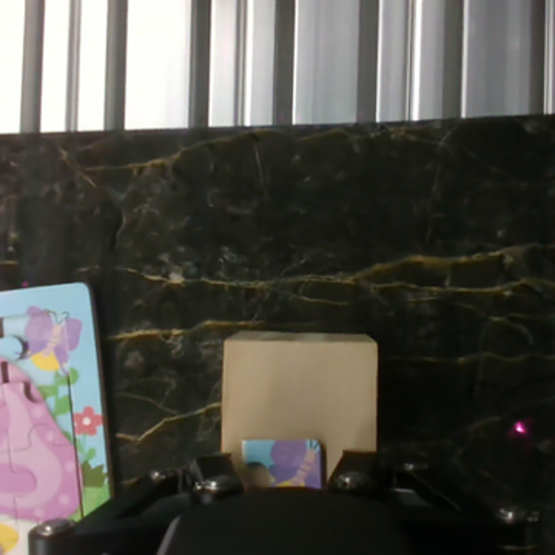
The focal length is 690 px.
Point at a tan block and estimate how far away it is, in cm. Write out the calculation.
Position in the image: (301, 376)
Edges: (222, 402), (374, 405)
Size in the image = sqrt((374 - 222)**2 + (405 - 402)**2) = 152 px
Actual size ~ 5.7 cm
Distance from the camera = focal length * actual size / size in the image = 690 * 5.7 / 152 = 25.9 cm
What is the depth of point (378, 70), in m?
0.326
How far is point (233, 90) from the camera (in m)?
0.327
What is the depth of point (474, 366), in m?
0.317
